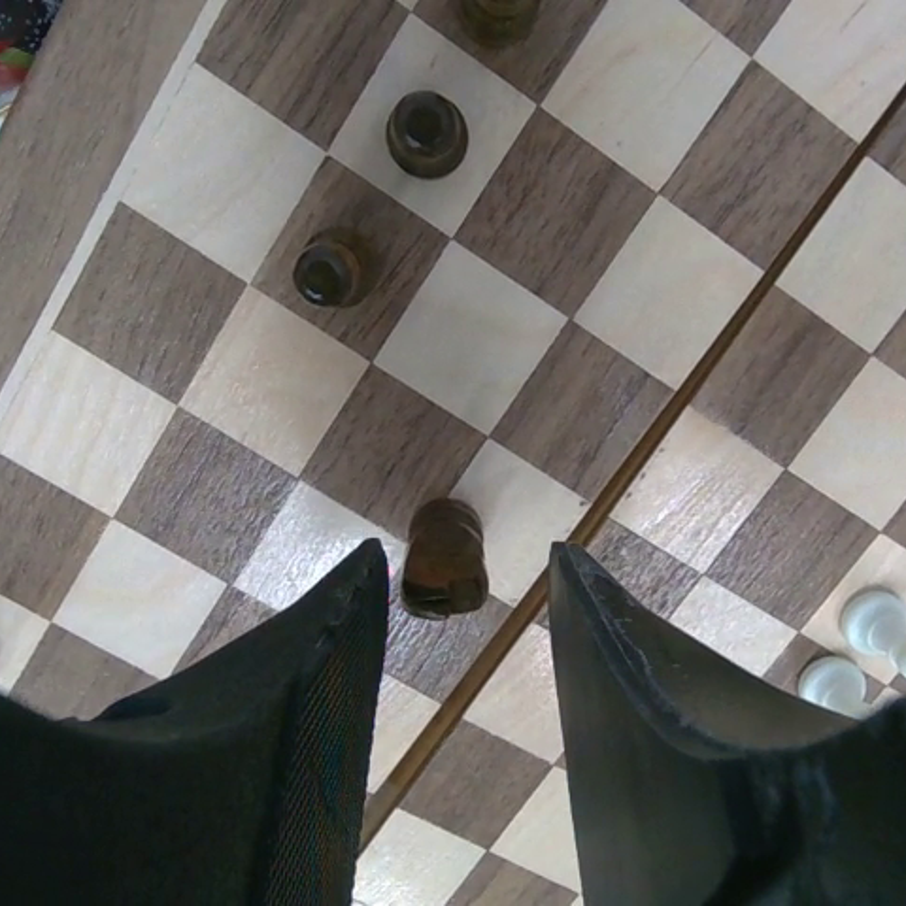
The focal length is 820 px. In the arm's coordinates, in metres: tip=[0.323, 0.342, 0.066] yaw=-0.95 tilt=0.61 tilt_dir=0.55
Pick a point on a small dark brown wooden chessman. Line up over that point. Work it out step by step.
Small dark brown wooden chessman: pixel (446, 570)
Spot straight below the gripper: (467, 538)
Gap right in the image ~ -0.004 m
Gap up in the image ~ -0.004 m
Image right, in the arm's axes = (cos(yaw), sin(yaw)) = (cos(-0.95), sin(-0.95)) = (0.582, -0.813)
Image up, in the arm's axes = (-sin(yaw), cos(yaw)) = (0.813, 0.582)
Move = gap right * image right + gap up * image up = -0.004 * (0.582, -0.813) + (-0.004) * (0.813, 0.582) = (-0.006, 0.001) m
Target = tip + move = (0.323, 0.342) + (-0.006, 0.001) = (0.317, 0.343) m
Distance to move = sqrt((-0.006)**2 + 0.001**2) = 0.006 m
Lined up before moving (within 0.02 m)? 0.006 < 0.02, so yes
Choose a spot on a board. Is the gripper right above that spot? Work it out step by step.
Board: pixel (729, 282)
Spot straight below the gripper: (467, 538)
Gap right in the image ~ 0.057 m
Gap up in the image ~ 0.048 m
Image right, in the arm's axes = (cos(yaw), sin(yaw)) = (cos(-0.95), sin(-0.95)) = (0.582, -0.813)
Image up, in the arm's axes = (-sin(yaw), cos(yaw)) = (0.813, 0.582)
Move = gap right * image right + gap up * image up = 0.057 * (0.582, -0.813) + 0.048 * (0.813, 0.582) = (0.072, -0.018) m
Target = tip + move = (0.323, 0.342) + (0.072, -0.018) = (0.395, 0.324) m
Distance to move = sqrt(0.072**2 + (-0.018)**2) = 0.074 m
Lined up (within 0.02 m)? 0.074 >= 0.02, so no
